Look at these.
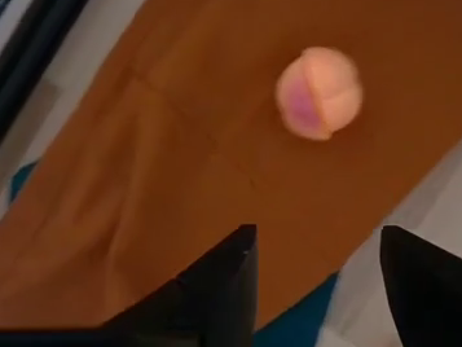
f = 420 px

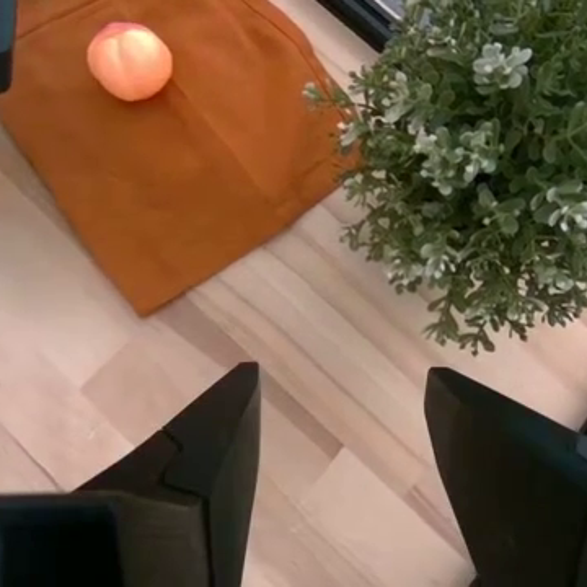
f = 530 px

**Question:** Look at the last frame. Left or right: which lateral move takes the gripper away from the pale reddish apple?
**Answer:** right

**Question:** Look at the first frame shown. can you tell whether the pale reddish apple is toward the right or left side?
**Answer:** right

